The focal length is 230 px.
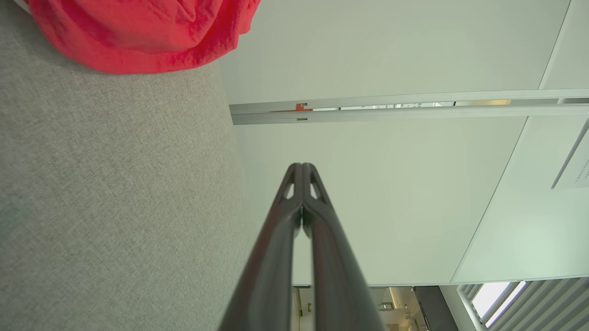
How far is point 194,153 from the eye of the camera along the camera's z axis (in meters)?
0.276

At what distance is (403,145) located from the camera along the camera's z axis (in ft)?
2.551

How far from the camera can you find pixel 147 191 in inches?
7.74

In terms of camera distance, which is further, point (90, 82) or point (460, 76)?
point (460, 76)

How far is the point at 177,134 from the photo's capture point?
244mm

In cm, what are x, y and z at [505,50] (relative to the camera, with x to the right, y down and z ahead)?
(58.5, -29.8, 59.8)

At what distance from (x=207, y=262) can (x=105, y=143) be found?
202 mm

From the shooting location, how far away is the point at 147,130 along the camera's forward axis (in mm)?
200

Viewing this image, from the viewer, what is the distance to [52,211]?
0.407 feet

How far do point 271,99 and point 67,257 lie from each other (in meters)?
0.645

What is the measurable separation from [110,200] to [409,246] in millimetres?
1163

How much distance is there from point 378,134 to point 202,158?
622mm

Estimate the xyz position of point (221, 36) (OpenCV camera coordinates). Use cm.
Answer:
(-7.1, -11.8, 21.8)

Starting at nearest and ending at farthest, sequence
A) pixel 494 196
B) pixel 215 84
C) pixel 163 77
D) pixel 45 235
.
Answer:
pixel 45 235 < pixel 163 77 < pixel 215 84 < pixel 494 196

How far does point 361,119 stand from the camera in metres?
0.739

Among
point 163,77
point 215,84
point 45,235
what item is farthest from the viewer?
point 215,84

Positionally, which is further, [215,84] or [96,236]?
[215,84]

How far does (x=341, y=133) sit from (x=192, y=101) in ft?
1.862

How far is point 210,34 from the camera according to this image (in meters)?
0.213

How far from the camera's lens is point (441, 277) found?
1.139m

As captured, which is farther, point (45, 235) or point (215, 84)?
point (215, 84)

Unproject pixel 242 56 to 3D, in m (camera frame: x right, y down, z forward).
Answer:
(-0.155, -0.299, 0.664)

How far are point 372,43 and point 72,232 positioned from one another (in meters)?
0.710
